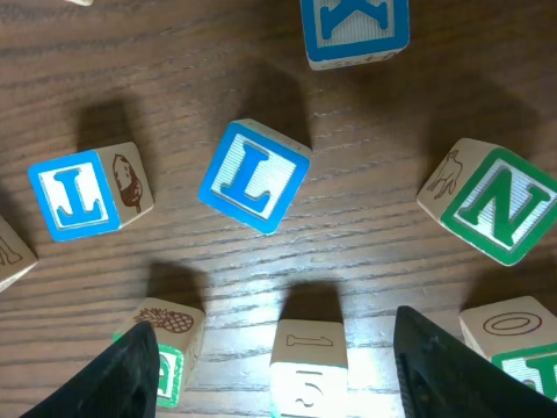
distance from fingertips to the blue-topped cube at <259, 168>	5.6cm.
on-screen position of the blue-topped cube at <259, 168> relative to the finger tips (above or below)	Above.
